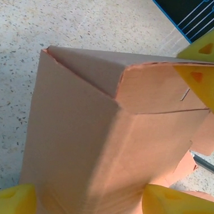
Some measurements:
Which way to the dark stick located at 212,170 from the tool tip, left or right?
right
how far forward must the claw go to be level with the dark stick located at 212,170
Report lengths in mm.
~156mm
